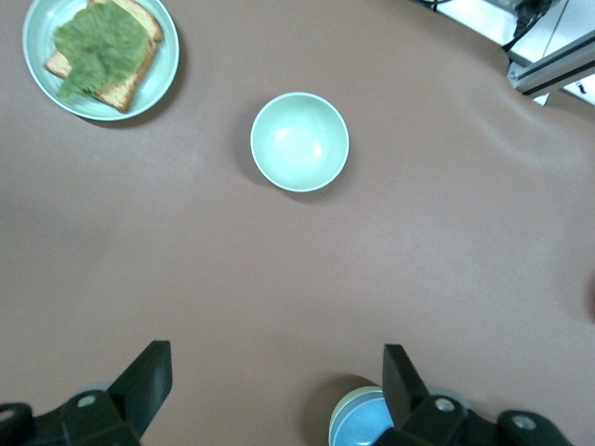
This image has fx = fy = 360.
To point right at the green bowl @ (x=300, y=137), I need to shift 10 mm right and 163 mm up.
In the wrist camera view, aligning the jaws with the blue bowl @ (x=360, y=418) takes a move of 98 mm right and 251 mm down.
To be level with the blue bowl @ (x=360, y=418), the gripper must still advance 343 mm.
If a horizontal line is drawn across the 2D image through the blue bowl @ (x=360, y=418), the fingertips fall above it.
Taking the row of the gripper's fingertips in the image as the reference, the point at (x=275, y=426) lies below it.
